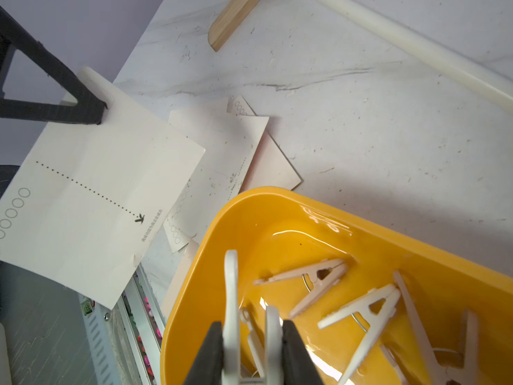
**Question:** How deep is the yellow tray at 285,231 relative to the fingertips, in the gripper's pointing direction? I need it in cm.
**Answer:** 11.2 cm

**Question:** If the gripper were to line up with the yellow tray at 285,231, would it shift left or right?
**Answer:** right

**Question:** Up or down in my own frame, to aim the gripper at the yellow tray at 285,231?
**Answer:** down

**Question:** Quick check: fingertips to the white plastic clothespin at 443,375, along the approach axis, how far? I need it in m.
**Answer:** 0.014 m

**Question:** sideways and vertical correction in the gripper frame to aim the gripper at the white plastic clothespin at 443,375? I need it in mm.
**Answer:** right 108 mm / down 51 mm

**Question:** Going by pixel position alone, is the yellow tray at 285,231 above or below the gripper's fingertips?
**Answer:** above

